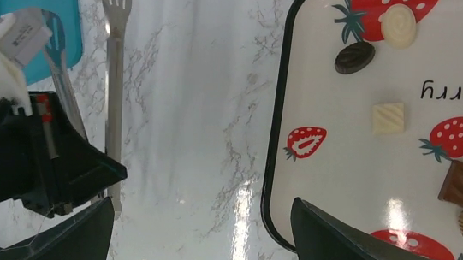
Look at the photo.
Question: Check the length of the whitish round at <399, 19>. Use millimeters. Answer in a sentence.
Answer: Lengthwise, the whitish round at <399, 19> comes in at around 37mm.

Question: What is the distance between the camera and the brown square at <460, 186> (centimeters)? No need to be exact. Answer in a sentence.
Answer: Relative to the camera, the brown square at <460, 186> sits at a depth of 26cm.

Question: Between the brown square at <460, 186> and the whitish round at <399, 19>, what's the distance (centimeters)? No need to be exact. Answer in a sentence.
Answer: Between the brown square at <460, 186> and the whitish round at <399, 19>, the distance is 15cm.

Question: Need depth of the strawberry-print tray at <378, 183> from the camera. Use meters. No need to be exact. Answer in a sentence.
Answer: From where the picture was taken, the strawberry-print tray at <378, 183> is about 0.30m away.

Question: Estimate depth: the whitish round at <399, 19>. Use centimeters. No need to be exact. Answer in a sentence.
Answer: The estimated depth of the whitish round at <399, 19> from the camera is 29cm.

